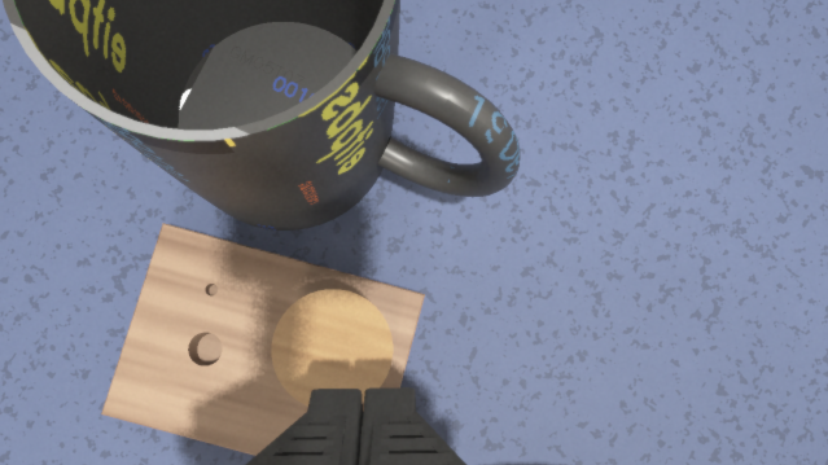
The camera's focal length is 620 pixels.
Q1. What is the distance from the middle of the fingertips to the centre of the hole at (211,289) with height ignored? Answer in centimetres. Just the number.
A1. 6.1

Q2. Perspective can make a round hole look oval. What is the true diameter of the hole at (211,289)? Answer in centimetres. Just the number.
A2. 0.4

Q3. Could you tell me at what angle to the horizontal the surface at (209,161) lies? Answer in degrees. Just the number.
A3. 90

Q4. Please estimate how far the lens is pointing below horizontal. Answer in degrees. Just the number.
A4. 79

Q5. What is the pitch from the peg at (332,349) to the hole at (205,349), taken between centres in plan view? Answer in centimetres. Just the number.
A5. 4.5

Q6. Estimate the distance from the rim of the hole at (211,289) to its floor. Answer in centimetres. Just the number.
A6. 0.4

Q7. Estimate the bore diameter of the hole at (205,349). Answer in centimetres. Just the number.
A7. 1.1

